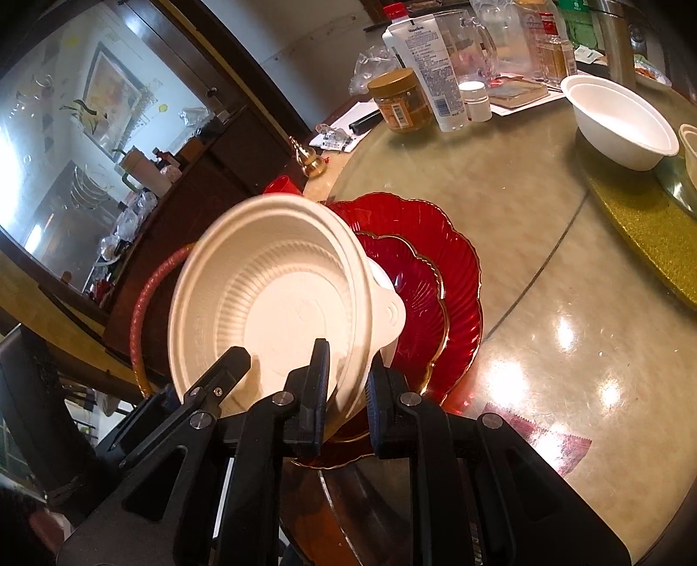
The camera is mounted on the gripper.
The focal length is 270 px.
Q: Please tell me the depth of the red plates at <436, 279> as seen from the camera. (Unit: cm)
A: The camera is 15.8 cm from the red plates at <436, 279>.
Q: Check whether point <293, 359> lies at a greater depth than point <221, 163>. Answer yes or no.
A: no
Q: Point <255, 137> — depth? (Unit: cm)
A: Point <255, 137> sits about 117.0 cm away.
Q: Nearer to camera: point <425, 244>, or point <321, 94>?
A: Point <425, 244> is closer to the camera.
Q: If I'm looking through this camera, how far away is point <550, 385>? (Unit: cm)
A: Depth: 13.6 cm.
Q: What's the straight distance from the red plates at <436, 279> over to point <255, 137>? (Unit: cm)
A: Best guess: 135.9 cm.
Q: Tell me if point <193, 100> is beyond 200 cm from the camera. Answer yes or no.
A: no
